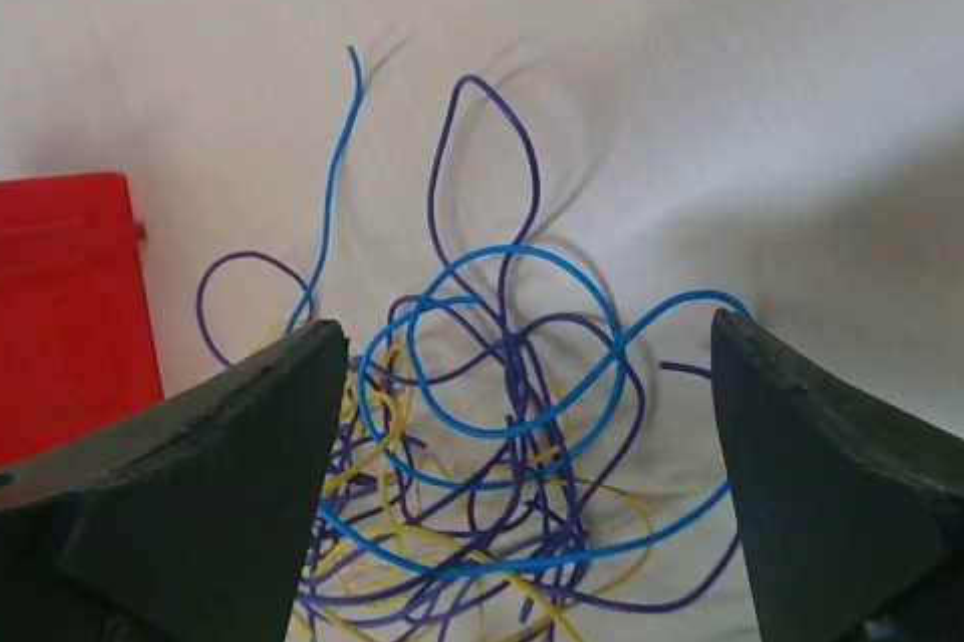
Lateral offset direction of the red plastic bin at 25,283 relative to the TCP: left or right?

left

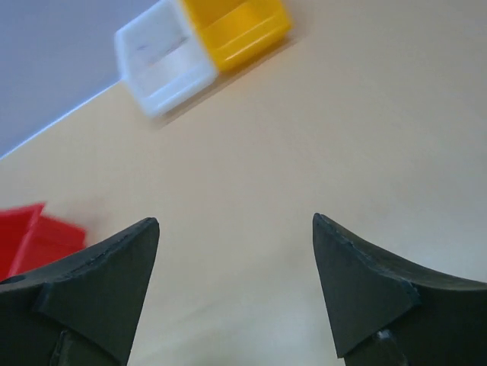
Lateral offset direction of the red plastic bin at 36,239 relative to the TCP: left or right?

left

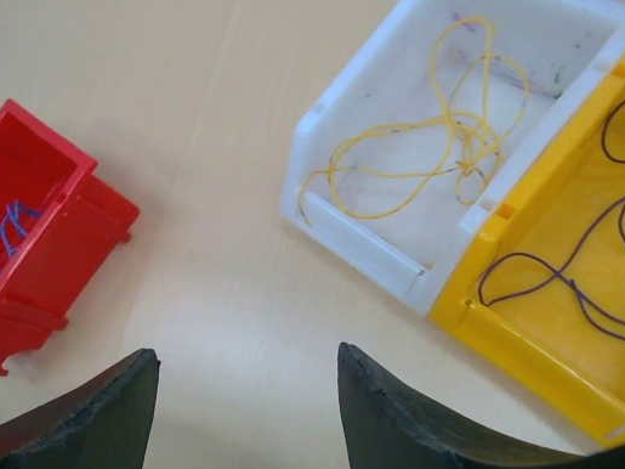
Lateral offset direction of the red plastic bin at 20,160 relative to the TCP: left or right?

left

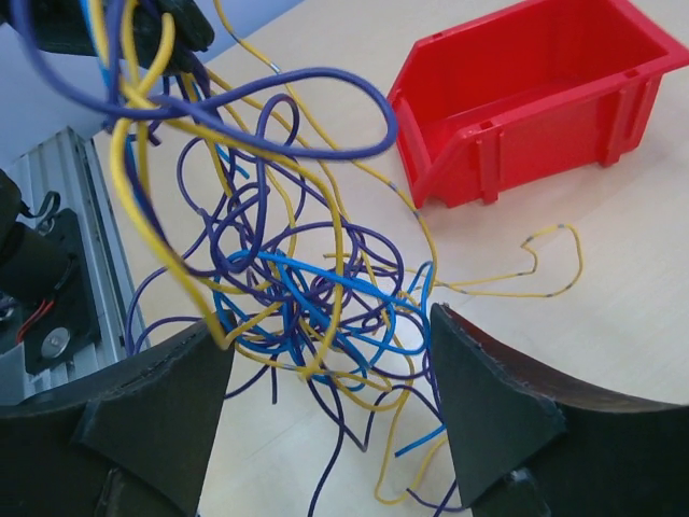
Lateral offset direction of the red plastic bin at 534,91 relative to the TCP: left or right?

right

